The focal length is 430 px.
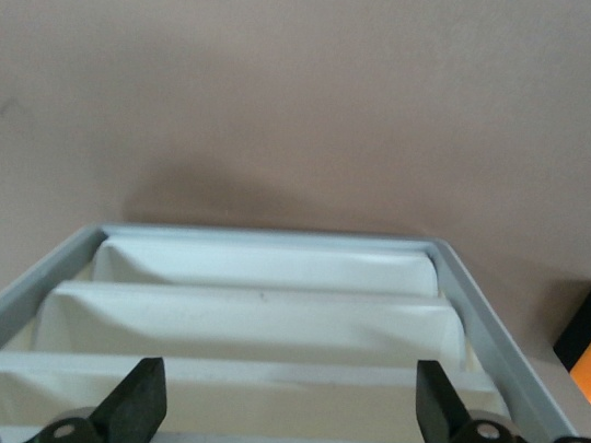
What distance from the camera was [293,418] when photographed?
0.667ft

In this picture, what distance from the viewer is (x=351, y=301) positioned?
262 mm

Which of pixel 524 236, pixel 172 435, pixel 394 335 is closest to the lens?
pixel 172 435

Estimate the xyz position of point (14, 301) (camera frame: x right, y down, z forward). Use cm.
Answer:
(-15.8, 4.5, 24.6)

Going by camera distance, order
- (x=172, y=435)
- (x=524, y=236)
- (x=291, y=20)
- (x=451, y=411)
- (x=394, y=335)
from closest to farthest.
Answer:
(x=451, y=411) < (x=172, y=435) < (x=394, y=335) < (x=291, y=20) < (x=524, y=236)

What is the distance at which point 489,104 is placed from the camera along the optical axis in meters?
0.293

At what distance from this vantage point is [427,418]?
0.135 m

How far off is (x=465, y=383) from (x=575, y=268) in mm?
205

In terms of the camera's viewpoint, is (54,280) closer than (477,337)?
No

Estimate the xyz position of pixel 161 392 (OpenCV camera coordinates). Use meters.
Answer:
(-0.046, 0.059, 0.149)

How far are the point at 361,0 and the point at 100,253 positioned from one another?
258mm

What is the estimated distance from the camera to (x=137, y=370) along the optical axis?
0.140 m

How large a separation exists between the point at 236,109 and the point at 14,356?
201 millimetres

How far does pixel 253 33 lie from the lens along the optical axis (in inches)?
11.44

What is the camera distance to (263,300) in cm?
26.5

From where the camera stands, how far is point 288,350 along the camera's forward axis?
27.6cm

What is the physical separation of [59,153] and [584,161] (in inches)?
15.71

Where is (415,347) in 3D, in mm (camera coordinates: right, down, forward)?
(77, 80, 266)

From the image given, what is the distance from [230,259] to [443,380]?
22.2 cm

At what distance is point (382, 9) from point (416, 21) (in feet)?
0.079

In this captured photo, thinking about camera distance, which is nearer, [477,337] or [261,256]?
[477,337]

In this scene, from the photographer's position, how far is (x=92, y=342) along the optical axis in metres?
0.281
